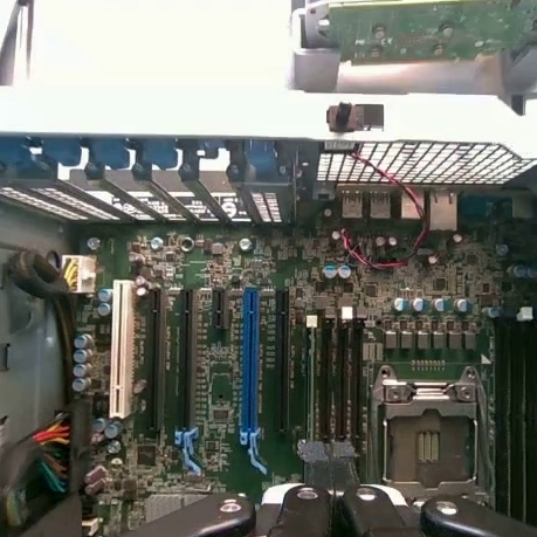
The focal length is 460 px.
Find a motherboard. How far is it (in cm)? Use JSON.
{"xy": [242, 349], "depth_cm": 30.1}
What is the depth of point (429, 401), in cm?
29.3
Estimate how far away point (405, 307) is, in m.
0.298
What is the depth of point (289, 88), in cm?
32.7
